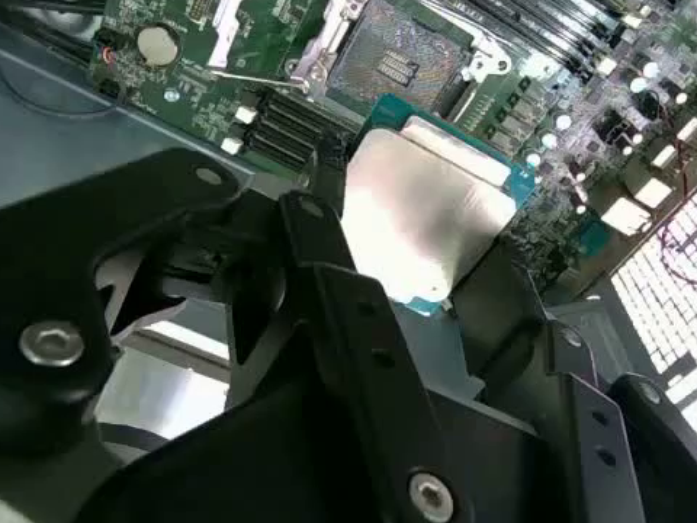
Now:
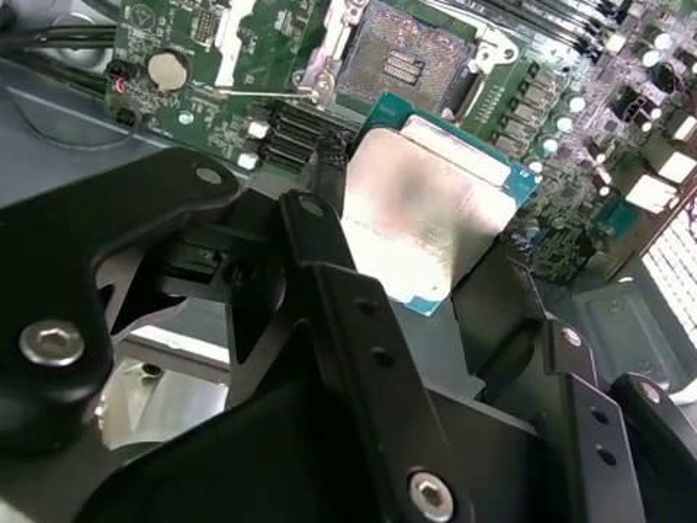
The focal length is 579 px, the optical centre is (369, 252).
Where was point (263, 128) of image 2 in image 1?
[251, 114]
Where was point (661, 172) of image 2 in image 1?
[637, 196]
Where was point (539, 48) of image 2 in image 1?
[532, 63]
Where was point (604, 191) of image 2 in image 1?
[581, 209]
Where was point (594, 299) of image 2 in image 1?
[562, 315]
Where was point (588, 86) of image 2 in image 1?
[575, 105]
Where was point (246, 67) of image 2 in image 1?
[239, 50]
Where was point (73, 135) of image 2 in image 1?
[52, 101]
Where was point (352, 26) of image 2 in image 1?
[350, 21]
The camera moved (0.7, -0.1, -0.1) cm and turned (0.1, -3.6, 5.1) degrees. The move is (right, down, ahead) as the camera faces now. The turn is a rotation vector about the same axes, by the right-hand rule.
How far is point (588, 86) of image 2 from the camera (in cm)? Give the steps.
Same point in image 1: (575, 105)
Lens distortion: small
Corrected for the turn = (575, 105) rotated by (-0.1, 3.6, -5.1) degrees = (602, 83)
Disparity in x = 602 − 588 = 14 px
Pixels from centre = 602 − 369 = 233 px
Depth = (focal length × move right − pixels from centre × move ahead) / disparity = (579 × 0.7 − 233 × (-0.1)) / 14 = (405.3 − (-23.3)) / 14 = 428.6 / 14 = 30.6 cm
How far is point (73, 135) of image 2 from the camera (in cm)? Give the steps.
Same point in image 1: (52, 101)
Lens distortion: small
Corrected for the turn = (52, 101) rotated by (-0.1, 3.6, -5.1) degrees = (86, 133)
Disparity in x = 86 − 73 = 13 px
Pixels from centre = 86 − 369 = -283 px
Depth = (focal length × move right − pixels from centre × move ahead) / disparity = (579 × 0.7 − (-283) × (-0.1)) / 13 = (405.3 − 28.3) / 13 = 377 / 13 = 29.0 cm
